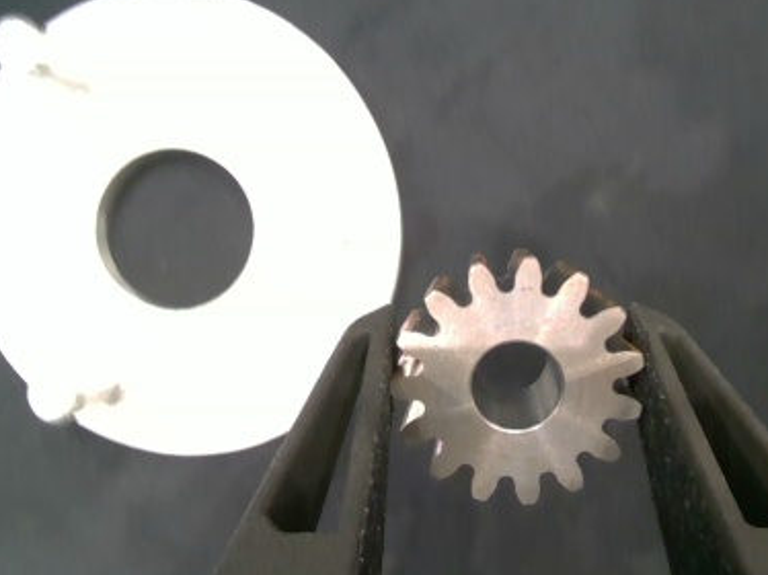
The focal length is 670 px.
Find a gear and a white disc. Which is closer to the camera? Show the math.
Gear: at (553, 368), depth ≈ 11.1 cm
White disc: at (165, 68), depth ≈ 20.1 cm
Compare the depths: 11.1 < 20.1
Closer: gear
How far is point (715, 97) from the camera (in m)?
0.199
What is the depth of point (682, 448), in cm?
9.0
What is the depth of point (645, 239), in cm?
20.5
